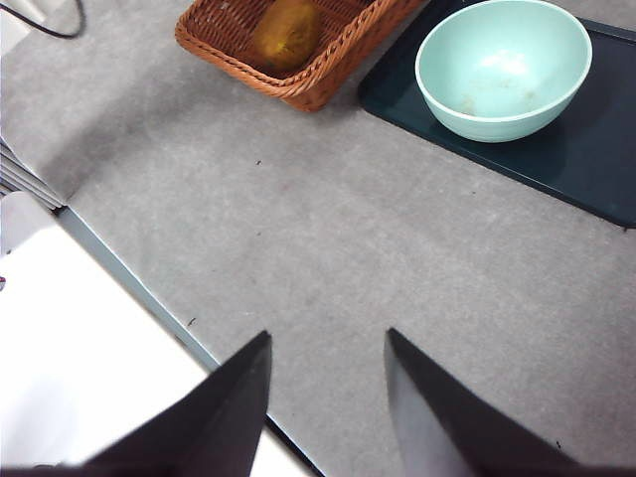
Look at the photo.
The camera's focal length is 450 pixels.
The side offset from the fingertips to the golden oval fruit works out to 0.038m left.
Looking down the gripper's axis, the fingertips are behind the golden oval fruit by 0.356m.
